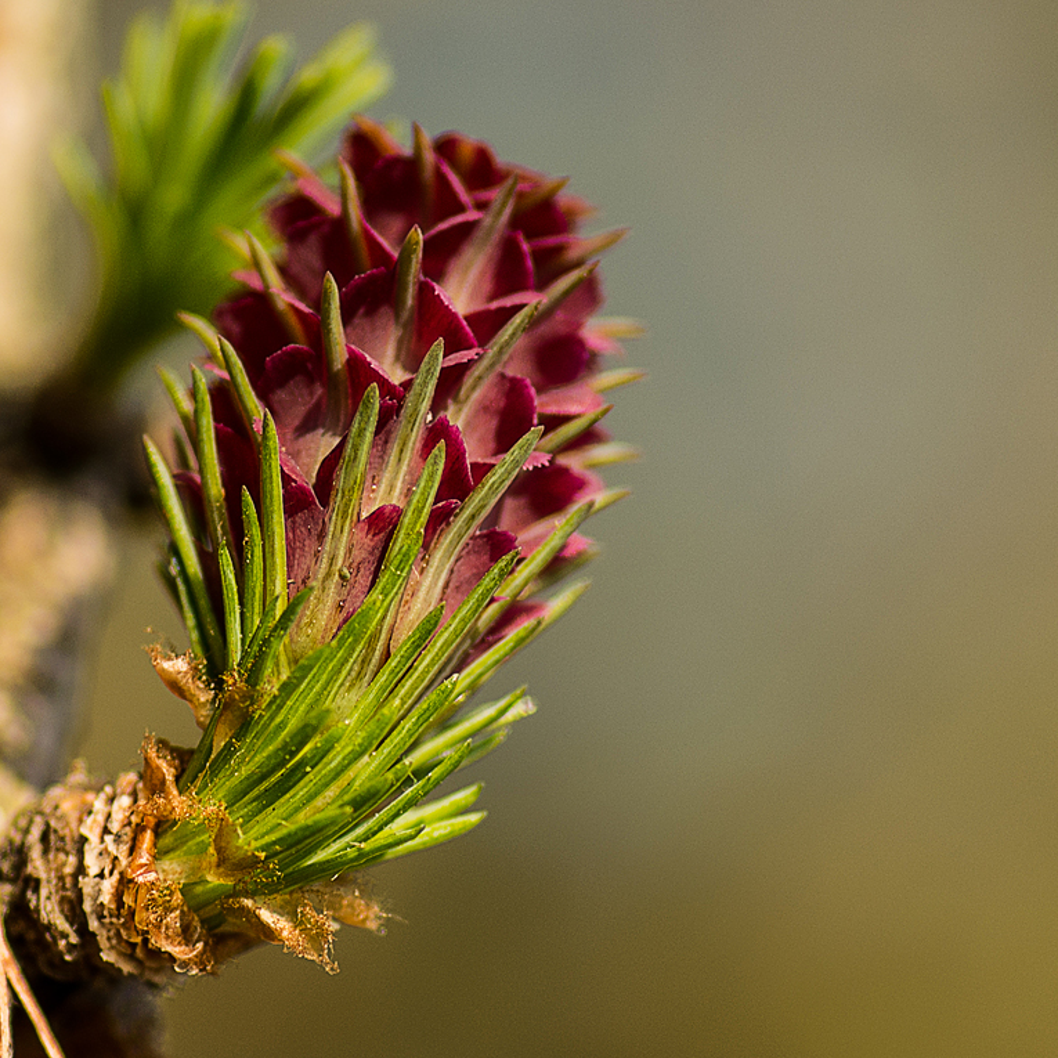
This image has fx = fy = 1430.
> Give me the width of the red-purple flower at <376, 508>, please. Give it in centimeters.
1.2 centimeters
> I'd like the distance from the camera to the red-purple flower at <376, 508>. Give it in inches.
1.5 inches
